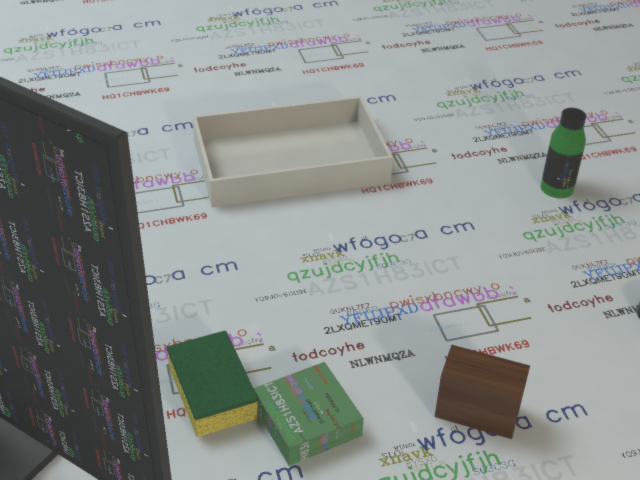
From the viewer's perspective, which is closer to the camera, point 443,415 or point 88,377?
point 88,377

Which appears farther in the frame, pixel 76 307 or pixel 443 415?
pixel 443 415

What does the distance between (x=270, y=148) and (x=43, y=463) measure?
0.55 m

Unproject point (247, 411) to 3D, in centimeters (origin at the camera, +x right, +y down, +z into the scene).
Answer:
(-7.1, 16.8, 95.5)

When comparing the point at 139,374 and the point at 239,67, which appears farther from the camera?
the point at 239,67

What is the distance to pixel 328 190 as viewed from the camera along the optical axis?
1247mm

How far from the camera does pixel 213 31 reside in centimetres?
155.1

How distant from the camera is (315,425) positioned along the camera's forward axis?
0.93m

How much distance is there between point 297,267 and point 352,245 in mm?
77

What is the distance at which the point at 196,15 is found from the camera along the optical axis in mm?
1589

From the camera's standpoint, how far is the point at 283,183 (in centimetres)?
122.2

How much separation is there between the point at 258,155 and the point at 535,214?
368mm

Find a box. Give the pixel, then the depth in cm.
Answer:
(308,413), 94.1 cm

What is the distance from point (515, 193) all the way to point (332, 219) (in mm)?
243

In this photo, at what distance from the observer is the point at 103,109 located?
4.518 feet

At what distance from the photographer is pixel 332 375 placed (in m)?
0.98

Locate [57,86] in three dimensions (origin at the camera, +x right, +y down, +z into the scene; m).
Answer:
(-0.381, -0.223, 1.419)

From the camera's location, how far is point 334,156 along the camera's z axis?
1301mm

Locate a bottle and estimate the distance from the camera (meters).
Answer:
[564,154], 1.205 meters
